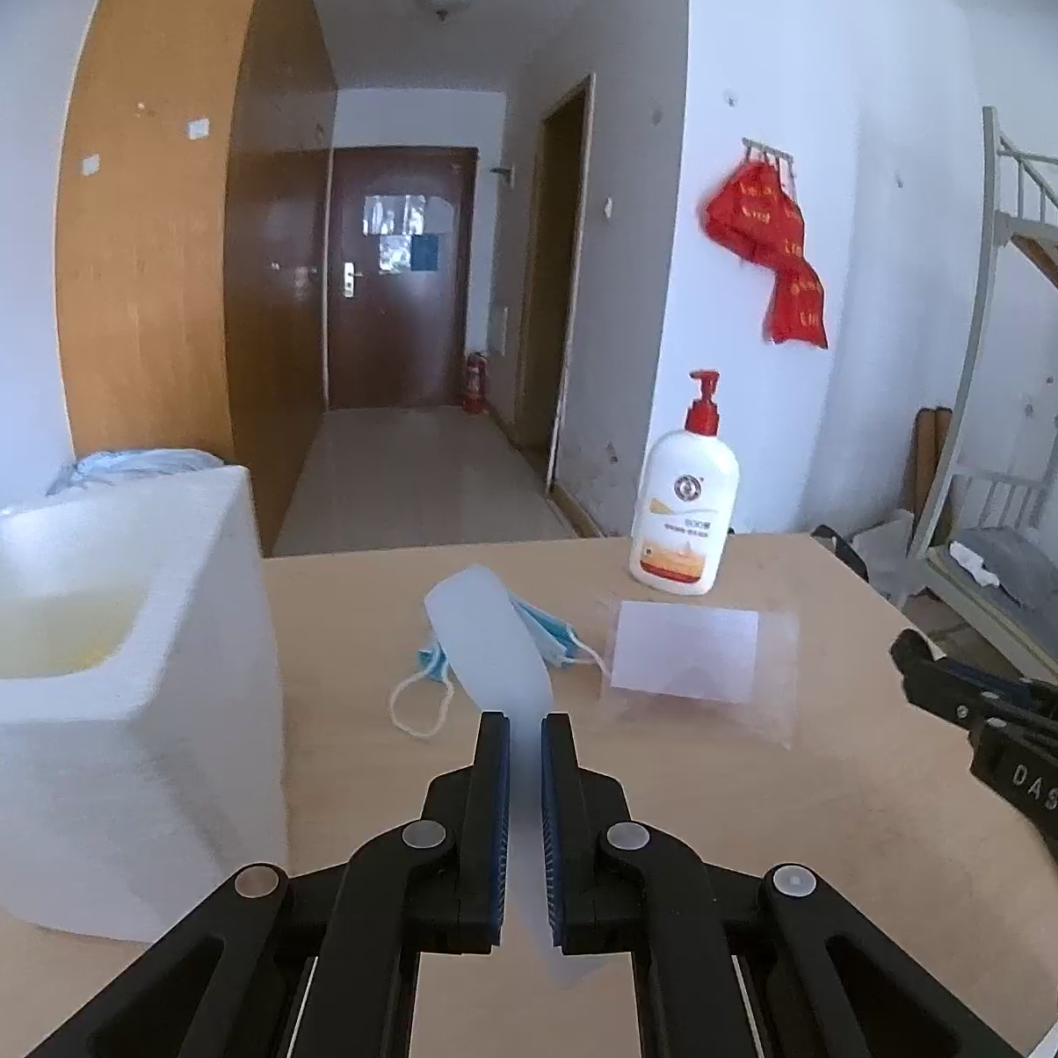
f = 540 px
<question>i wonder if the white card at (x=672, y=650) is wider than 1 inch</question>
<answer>Yes</answer>
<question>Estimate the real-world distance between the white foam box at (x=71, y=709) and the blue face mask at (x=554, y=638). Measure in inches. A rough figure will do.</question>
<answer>12</answer>
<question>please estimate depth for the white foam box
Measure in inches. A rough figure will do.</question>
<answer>4</answer>
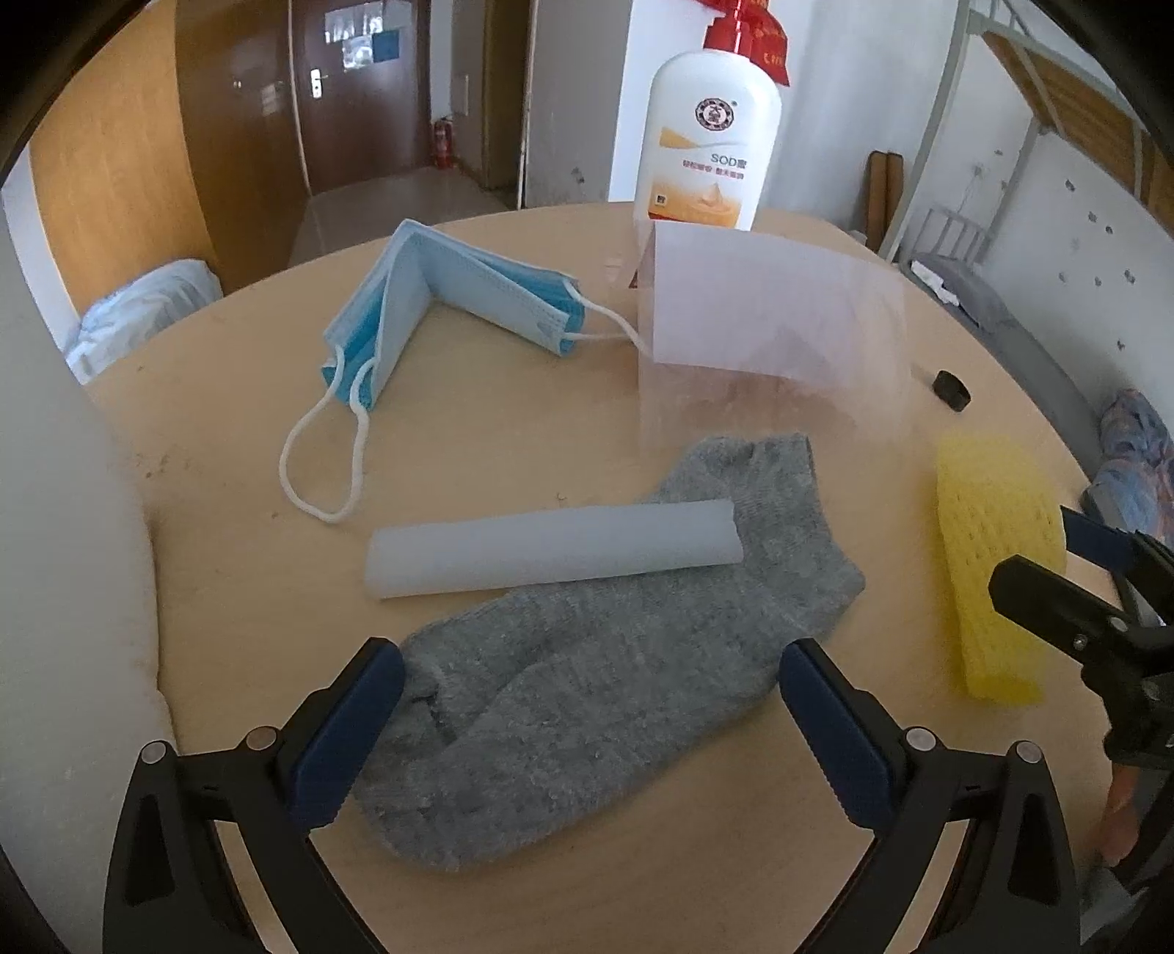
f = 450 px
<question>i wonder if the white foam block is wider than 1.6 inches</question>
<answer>No</answer>
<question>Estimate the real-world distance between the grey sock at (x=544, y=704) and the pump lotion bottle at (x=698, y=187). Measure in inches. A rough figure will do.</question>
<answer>11</answer>
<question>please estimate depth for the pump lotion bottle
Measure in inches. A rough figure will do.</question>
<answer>9</answer>
